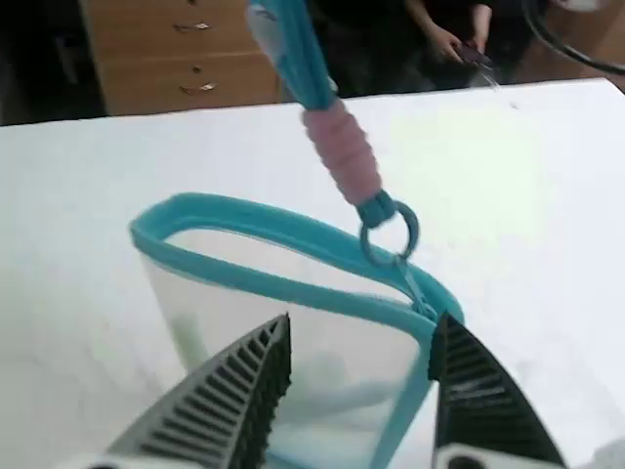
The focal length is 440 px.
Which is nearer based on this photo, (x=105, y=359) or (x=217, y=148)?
(x=105, y=359)

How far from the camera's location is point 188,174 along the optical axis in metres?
0.438

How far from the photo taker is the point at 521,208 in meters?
0.455

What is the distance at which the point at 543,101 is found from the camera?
57.3 cm

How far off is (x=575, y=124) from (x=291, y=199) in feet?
1.252

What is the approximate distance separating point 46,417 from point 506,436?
316mm

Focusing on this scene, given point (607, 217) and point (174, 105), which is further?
point (174, 105)

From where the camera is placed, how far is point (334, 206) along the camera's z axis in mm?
444

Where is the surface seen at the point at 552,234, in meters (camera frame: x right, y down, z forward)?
(0.247, 0.007, 0.442)

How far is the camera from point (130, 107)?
1330 millimetres

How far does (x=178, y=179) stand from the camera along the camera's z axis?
0.432 metres

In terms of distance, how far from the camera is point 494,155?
495 mm

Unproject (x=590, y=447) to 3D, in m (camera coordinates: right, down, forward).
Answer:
(0.219, 0.166, 0.335)

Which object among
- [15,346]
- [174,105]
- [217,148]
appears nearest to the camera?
[15,346]

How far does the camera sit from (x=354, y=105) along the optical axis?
0.521 meters

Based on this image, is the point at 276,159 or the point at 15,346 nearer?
the point at 15,346

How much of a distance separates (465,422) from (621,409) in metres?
0.366

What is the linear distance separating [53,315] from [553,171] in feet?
1.670

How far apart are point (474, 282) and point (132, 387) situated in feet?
0.969

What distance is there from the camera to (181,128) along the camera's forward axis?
471mm

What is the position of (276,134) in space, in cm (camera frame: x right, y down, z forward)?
(-2.8, -10.3, 48.7)

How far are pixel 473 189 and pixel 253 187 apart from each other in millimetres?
226

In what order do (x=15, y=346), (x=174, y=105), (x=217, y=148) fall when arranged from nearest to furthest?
1. (x=15, y=346)
2. (x=217, y=148)
3. (x=174, y=105)
